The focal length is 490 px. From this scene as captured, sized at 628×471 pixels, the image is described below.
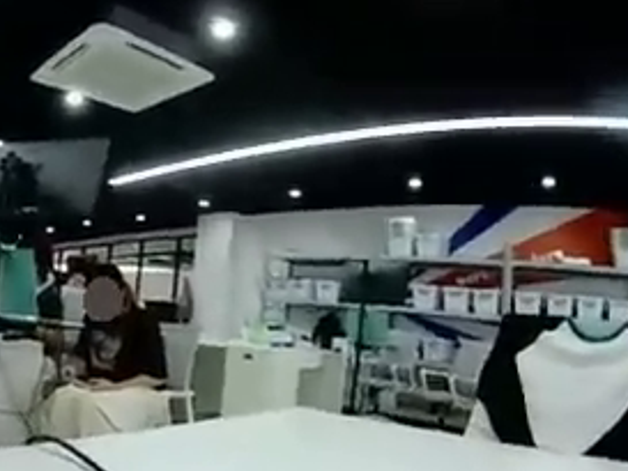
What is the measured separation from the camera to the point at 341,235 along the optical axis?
566.4 centimetres

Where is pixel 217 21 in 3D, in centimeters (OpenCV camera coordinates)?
(-48.0, -127.2, 261.9)

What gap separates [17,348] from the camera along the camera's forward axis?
156.6cm

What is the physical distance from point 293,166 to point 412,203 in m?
1.44

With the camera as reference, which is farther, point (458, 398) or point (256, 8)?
point (458, 398)

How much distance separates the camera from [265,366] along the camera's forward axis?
3217 mm

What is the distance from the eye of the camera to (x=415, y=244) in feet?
17.19

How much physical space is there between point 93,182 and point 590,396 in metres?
1.66

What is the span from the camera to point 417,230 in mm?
5472

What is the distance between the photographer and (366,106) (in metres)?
4.10

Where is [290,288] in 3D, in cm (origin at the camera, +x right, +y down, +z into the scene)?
(-26.5, 60.7, 557.7)

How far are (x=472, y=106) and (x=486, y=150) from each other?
85.8 centimetres

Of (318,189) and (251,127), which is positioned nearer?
(251,127)

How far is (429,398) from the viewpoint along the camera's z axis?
3.90 meters

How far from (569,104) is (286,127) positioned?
256.2 cm

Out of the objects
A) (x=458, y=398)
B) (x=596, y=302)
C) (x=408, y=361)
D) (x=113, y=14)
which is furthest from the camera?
(x=408, y=361)

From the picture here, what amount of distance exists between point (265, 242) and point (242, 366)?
8.921 feet

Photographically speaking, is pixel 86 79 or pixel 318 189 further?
pixel 318 189

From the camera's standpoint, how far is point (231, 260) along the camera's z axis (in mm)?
5709

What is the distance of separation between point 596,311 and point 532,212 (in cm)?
130.9

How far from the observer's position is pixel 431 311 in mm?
4922

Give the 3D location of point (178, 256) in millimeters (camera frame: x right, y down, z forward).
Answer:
(-1575, 225, 5530)

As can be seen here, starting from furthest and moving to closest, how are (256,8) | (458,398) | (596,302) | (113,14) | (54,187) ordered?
(596,302) > (458,398) > (256,8) > (113,14) > (54,187)
